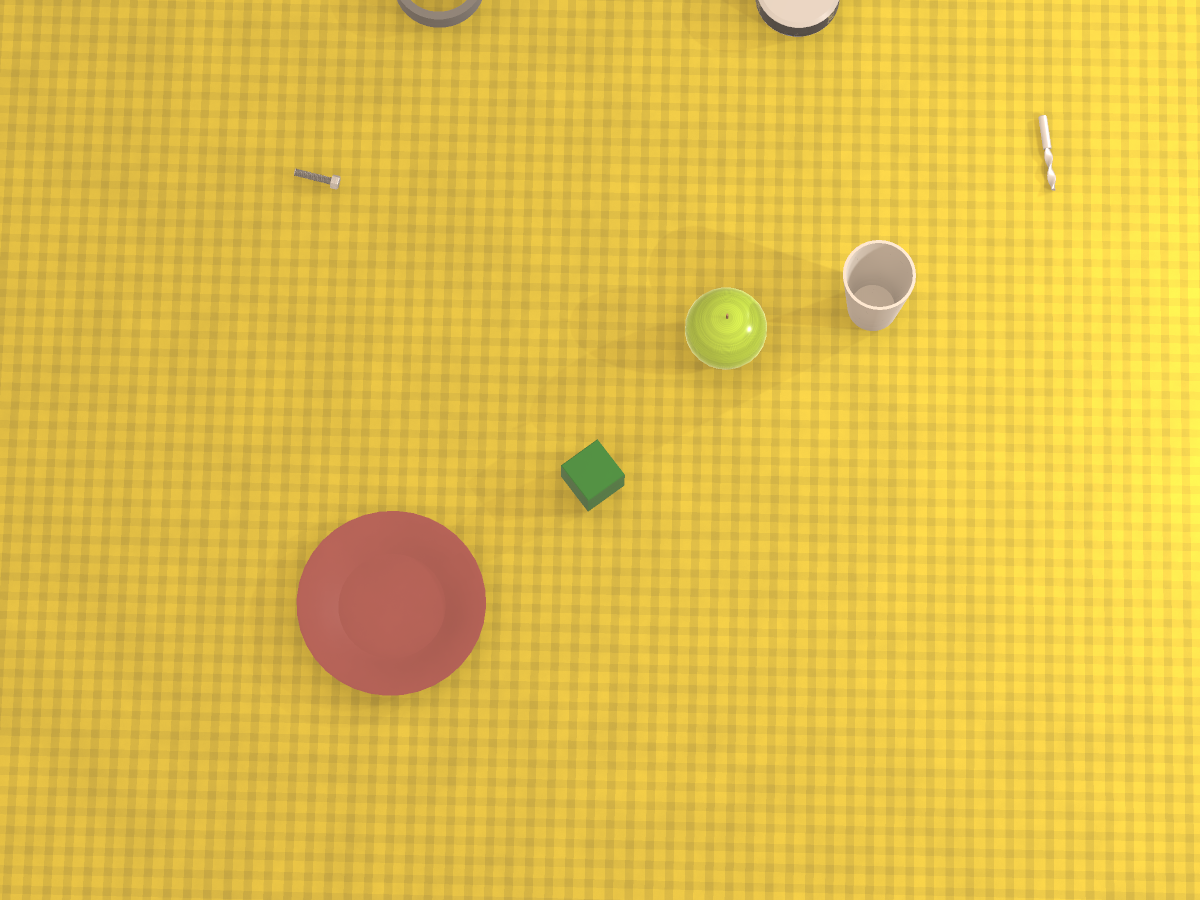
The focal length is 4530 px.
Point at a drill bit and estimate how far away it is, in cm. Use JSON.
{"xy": [1047, 148], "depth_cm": 452.6}
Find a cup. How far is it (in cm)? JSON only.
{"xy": [877, 283], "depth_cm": 448.7}
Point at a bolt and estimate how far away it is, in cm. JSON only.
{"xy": [319, 178], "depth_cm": 451.3}
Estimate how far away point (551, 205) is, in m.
4.516
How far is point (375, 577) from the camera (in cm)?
441.4
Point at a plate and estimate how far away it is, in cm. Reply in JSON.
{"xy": [391, 603], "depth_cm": 440.7}
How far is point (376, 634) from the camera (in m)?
4.399
